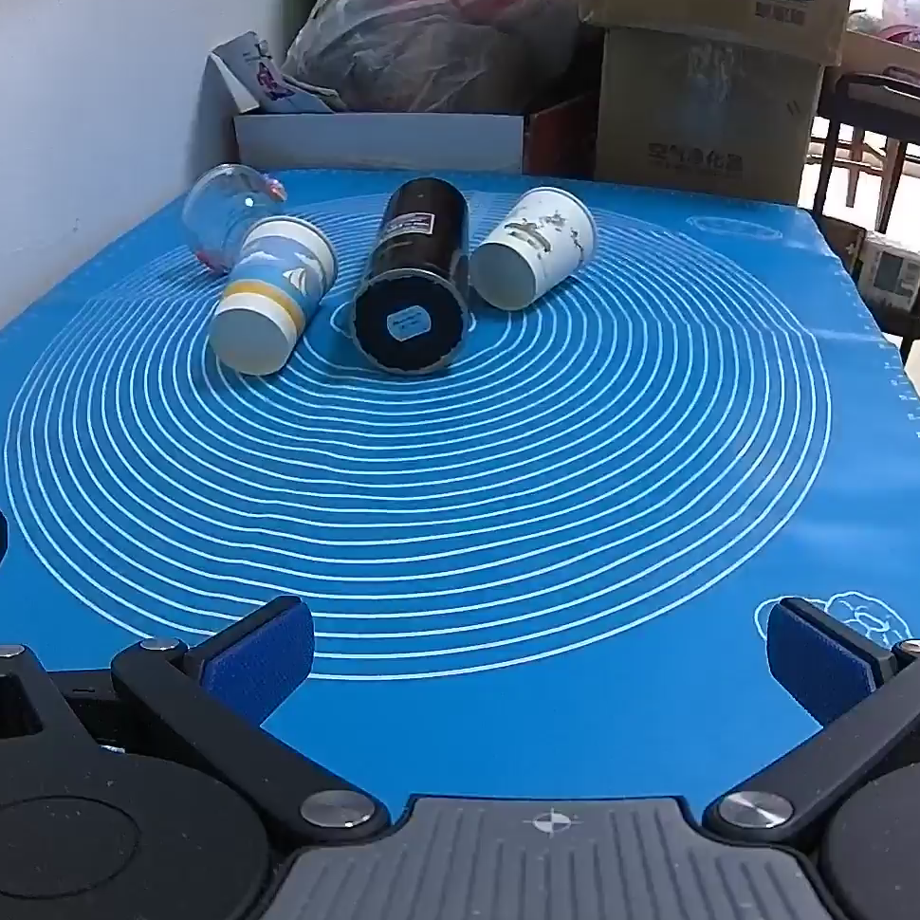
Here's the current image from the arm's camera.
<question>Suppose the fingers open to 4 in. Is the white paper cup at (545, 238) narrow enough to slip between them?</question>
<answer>Yes.</answer>
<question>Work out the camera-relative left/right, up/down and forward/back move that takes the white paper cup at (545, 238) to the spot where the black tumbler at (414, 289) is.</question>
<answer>2.8 in to the left, then 2.0 in down, then 3.1 in back.</answer>
